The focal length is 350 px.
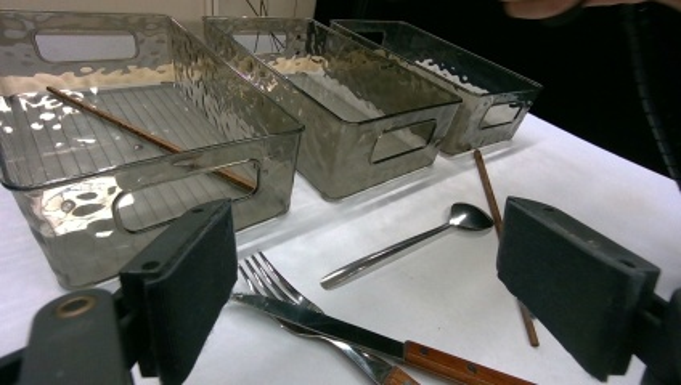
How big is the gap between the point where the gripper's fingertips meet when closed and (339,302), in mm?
126

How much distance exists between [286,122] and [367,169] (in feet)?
0.28

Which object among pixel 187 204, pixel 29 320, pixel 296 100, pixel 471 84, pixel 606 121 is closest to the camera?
pixel 29 320

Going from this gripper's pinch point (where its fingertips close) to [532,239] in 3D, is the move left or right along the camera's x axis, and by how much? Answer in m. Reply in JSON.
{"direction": "right", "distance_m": 0.038}

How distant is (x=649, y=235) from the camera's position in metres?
0.36

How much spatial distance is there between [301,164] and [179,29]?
0.645ft

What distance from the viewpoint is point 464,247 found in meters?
0.29

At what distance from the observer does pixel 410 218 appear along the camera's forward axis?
0.30 m

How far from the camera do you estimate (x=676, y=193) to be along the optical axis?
0.44 meters

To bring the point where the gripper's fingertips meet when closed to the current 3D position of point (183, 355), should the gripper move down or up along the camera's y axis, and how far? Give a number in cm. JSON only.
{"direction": "down", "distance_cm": 2.3}

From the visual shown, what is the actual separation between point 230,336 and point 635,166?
22.22 inches

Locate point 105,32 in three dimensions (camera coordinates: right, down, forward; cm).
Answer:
(-23.6, -16.1, 34.6)

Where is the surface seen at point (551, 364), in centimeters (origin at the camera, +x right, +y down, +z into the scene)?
(13.1, 10.7, 21.5)

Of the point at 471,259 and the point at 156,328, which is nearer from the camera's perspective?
the point at 156,328

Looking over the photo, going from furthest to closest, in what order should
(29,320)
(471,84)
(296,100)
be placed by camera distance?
(471,84) → (296,100) → (29,320)

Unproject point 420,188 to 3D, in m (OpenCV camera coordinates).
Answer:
(0.078, -0.004, 0.342)

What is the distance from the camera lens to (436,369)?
0.613ft

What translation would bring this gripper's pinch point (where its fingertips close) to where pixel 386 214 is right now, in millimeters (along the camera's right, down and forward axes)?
(30, 11, 187)

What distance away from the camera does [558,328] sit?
80 mm

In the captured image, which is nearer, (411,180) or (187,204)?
(187,204)

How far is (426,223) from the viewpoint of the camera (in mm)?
301

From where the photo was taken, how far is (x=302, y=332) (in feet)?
0.64

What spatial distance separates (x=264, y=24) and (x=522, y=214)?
0.44 m

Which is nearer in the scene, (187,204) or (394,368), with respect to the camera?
(394,368)

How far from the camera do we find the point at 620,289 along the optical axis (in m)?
0.07

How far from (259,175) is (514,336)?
7.77 inches

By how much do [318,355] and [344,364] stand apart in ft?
0.05
